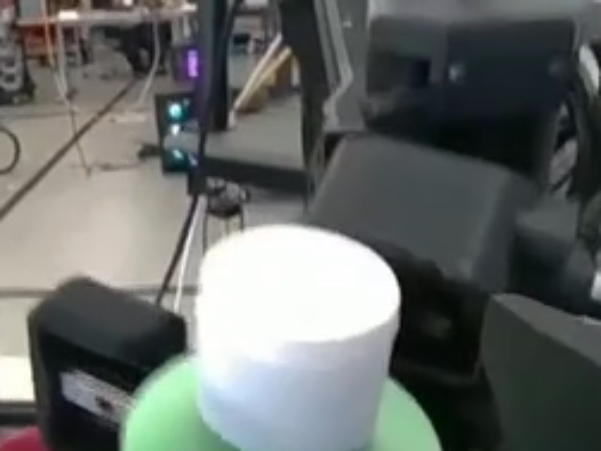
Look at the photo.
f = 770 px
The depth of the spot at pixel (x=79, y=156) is 14 feet.
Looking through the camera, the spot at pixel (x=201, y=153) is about 4 feet away.
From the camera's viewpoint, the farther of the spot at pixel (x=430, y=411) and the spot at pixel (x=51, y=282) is the spot at pixel (x=51, y=282).
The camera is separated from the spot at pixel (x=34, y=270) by 10 feet.
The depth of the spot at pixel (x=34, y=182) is 13 feet.
